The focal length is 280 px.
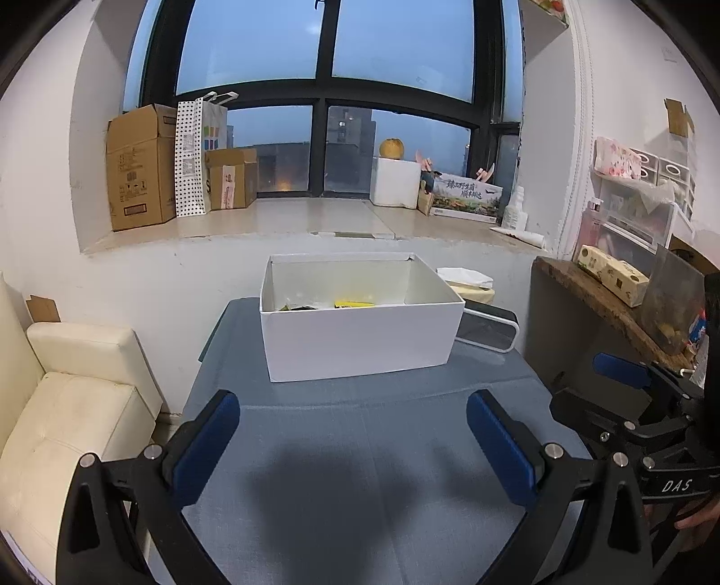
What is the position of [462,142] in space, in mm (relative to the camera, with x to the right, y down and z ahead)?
(491, -774, 1027)

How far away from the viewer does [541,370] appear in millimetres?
1019

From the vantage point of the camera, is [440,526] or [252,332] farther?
[252,332]

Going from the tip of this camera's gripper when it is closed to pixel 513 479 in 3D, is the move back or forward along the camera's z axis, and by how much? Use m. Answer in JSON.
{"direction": "back", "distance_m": 0.063}

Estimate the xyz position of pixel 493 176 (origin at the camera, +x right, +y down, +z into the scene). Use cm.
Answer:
(61.1, -59.8, 100.3)

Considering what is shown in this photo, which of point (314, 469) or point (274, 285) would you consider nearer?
point (314, 469)

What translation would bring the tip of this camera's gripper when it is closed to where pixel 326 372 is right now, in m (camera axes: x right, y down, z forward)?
(-0.041, 0.053, 0.258)

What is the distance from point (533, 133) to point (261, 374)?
3.608ft

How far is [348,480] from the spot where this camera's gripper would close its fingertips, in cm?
19.9

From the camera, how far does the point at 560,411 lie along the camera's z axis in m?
0.11

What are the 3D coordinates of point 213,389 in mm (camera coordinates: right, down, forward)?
(-205, 111, 350)

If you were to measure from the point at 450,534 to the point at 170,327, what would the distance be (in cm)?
79.3

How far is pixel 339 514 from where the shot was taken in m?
0.23

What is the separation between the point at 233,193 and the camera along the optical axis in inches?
31.14

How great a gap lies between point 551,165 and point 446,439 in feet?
2.94

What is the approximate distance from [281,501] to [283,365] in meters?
0.18

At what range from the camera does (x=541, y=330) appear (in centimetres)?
87.7

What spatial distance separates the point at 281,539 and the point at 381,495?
0.12 m

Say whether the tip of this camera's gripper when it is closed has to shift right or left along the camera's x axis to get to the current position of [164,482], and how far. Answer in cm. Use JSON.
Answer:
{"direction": "left", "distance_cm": 5.6}

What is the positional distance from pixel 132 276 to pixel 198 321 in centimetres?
23.3

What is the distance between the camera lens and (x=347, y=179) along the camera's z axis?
1.07 metres

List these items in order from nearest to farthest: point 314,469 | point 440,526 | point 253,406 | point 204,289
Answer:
point 440,526
point 314,469
point 253,406
point 204,289

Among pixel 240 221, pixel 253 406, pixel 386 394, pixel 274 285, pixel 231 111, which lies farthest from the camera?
pixel 231 111

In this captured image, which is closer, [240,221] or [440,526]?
[440,526]

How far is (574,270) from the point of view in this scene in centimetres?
64.1

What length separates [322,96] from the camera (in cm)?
82.4

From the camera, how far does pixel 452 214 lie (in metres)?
0.92
